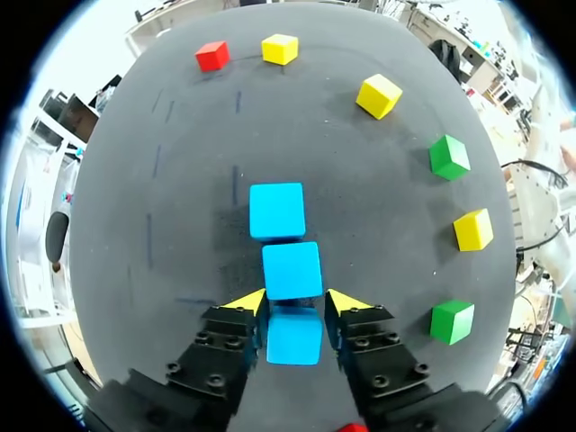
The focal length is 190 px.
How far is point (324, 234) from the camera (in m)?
0.13
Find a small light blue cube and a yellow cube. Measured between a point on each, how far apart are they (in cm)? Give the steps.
Small light blue cube: at (292, 276), depth ≈ 9.6 cm
Yellow cube: at (379, 94), depth ≈ 12.6 cm
Difference across the image ≈ 15.6 cm
Depth difference = 12.6 − 9.6 = 3.0 cm
Total distance = √(difference across the image² + depth difference²) = √(15.6² + 3.0²) = 15.9 cm
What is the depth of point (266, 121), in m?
0.15
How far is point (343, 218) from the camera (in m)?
0.13
